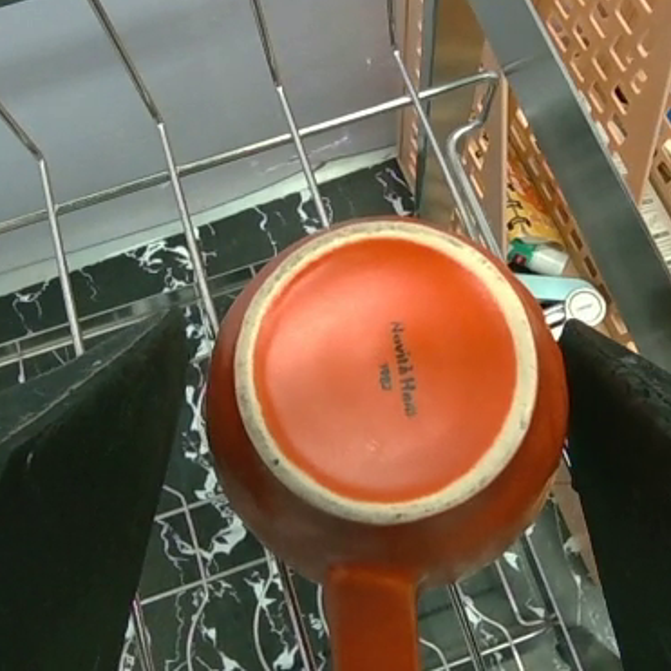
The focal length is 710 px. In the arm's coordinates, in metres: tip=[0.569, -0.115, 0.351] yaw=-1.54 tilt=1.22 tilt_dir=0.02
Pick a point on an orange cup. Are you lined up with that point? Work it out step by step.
Orange cup: at (386, 380)
Going straight down, the gripper lands at: (366, 331)
Error right in the picture: about 0.003 m
Error up in the picture: about -0.016 m
Picture right, in the arm's axes = (cos(yaw), sin(yaw)) = (cos(-1.54), sin(-1.54)) = (0.031, -1.000)
Picture up, in the arm's axes = (-sin(yaw), cos(yaw)) = (1.000, 0.031)
Move = error right * picture right + error up * picture up = 0.003 * (0.031, -1.000) + (-0.016) * (1.000, 0.031) = (-0.016, -0.003) m
Target = tip + move = (0.569, -0.115) + (-0.016, -0.003) = (0.553, -0.118) m
Length of the move = sqrt((-0.016)^2 + (-0.003)^2) = 0.016 m
Lined up (within 0.02 m)? 0.016 < 0.02, so yes
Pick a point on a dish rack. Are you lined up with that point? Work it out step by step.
Dish rack: at (454, 55)
Going straight down, the gripper lands at: (366, 331)
Error right in the picture: about 0.028 m
Error up in the picture: about 0.106 m
Picture right, in the arm's axes = (cos(yaw), sin(yaw)) = (cos(-1.54), sin(-1.54)) = (0.031, -1.000)
Picture up, in the arm's axes = (-sin(yaw), cos(yaw)) = (1.000, 0.031)
Move = error right * picture right + error up * picture up = 0.028 * (0.031, -1.000) + 0.106 * (1.000, 0.031) = (0.107, -0.025) m
Target = tip + move = (0.569, -0.115) + (0.107, -0.025) = (0.676, -0.140) m
Length of the move = sqrt(0.107^2 + (-0.025)^2) = 0.110 m
Lined up (within 0.02 m)? 0.110 >= 0.02, so no
